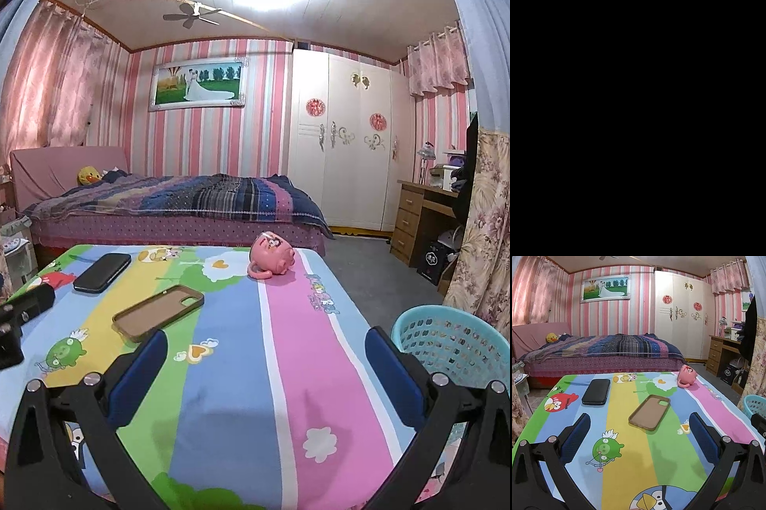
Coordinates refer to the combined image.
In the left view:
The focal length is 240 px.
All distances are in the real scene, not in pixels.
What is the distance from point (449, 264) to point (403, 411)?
1881 mm

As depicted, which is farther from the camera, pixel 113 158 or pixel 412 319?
pixel 113 158

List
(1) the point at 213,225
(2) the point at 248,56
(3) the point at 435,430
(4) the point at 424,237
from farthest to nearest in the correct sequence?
(2) the point at 248,56 > (4) the point at 424,237 > (1) the point at 213,225 > (3) the point at 435,430

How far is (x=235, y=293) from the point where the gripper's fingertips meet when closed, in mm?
296

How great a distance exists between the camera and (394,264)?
74.80 inches

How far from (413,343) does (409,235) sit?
1866 millimetres

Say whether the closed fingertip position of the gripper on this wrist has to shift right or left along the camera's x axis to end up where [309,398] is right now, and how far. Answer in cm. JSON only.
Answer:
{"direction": "right", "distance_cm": 5.1}

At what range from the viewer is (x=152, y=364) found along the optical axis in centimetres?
9.2

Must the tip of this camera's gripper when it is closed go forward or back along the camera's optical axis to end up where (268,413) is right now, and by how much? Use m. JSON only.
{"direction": "forward", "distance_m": 0.077}

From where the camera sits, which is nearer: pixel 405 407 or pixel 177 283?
pixel 405 407

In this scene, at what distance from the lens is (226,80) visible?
2553mm

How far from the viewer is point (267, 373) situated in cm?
25.7

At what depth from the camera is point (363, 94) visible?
2.090 metres

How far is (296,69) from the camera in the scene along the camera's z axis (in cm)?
203.6

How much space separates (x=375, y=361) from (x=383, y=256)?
228.2 centimetres

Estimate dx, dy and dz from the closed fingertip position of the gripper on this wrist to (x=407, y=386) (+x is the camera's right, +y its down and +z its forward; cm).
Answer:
(4.8, 0.9, -6.5)

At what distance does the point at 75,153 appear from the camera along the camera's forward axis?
72.59 inches

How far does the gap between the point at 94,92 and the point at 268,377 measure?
3.296 metres

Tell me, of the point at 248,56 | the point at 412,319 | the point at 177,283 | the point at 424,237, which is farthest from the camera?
the point at 248,56

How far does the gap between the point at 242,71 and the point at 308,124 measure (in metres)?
1.287

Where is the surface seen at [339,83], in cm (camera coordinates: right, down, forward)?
(91.3, -190.7, 206.8)

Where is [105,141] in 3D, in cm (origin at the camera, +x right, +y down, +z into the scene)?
(-197.5, -149.4, 247.8)

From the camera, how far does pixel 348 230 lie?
2.654m

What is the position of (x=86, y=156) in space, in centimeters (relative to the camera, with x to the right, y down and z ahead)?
(-187.8, -108.7, 203.9)

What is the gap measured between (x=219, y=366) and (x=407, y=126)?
3173 mm

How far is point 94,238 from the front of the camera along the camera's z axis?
4.091ft
